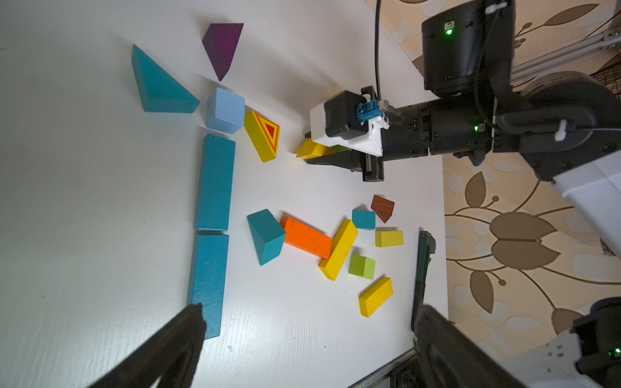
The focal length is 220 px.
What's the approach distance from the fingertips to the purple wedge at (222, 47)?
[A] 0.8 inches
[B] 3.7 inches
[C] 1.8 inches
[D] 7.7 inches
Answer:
D
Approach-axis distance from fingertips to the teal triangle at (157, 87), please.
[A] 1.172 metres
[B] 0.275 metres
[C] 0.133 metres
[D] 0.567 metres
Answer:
C
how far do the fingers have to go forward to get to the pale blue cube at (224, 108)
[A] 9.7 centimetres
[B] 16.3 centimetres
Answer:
B
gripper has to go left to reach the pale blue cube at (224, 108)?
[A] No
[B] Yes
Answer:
B
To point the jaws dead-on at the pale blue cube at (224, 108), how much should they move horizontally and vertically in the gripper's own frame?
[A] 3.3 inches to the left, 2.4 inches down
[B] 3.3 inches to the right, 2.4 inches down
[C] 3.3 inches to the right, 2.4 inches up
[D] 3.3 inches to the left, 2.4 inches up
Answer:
D
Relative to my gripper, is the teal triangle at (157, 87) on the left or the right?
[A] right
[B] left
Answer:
B
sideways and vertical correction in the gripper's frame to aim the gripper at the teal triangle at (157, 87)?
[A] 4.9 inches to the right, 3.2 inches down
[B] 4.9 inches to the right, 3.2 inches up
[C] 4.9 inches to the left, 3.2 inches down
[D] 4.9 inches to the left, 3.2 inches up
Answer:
D
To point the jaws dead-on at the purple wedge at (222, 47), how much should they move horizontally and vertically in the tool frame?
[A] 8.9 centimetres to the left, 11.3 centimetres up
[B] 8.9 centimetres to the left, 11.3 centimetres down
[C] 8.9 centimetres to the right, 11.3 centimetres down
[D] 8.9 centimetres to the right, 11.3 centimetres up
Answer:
A
